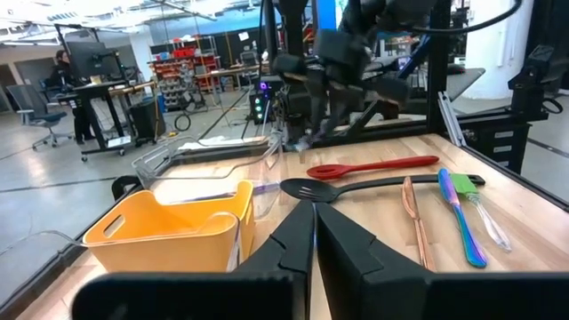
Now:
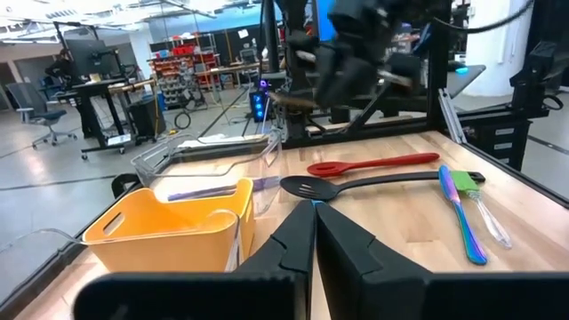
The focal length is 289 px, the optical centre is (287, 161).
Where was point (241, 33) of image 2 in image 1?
[241, 35]
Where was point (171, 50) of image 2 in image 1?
[171, 52]
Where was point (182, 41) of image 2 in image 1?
[183, 43]
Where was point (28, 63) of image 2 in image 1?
[28, 65]
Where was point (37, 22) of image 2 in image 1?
[38, 24]
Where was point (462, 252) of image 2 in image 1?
[462, 256]
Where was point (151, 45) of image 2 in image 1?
[152, 48]
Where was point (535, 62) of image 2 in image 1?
[532, 66]
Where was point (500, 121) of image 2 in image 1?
[499, 124]
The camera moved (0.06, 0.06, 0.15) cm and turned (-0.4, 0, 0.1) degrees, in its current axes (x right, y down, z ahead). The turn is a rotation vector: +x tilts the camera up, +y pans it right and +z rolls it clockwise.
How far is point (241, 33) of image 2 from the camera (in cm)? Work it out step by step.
Same point in image 1: (241, 35)
Lens distortion: small
With the camera's turn undone = (241, 35) rotated by (0.4, 0, -0.1) degrees = (241, 33)
Parallax in x = 241 - 241 = 0 px, too small to triangulate
Estimated depth ≈ 418.0 cm
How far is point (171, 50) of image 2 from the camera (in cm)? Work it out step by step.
Same point in image 1: (171, 52)
Lens distortion: small
With the camera's turn undone = (171, 52) rotated by (0.4, 0, -0.1) degrees = (170, 50)
Parallax in x = 170 - 171 = -1 px, too small to triangulate
Estimated depth ≈ 420.2 cm
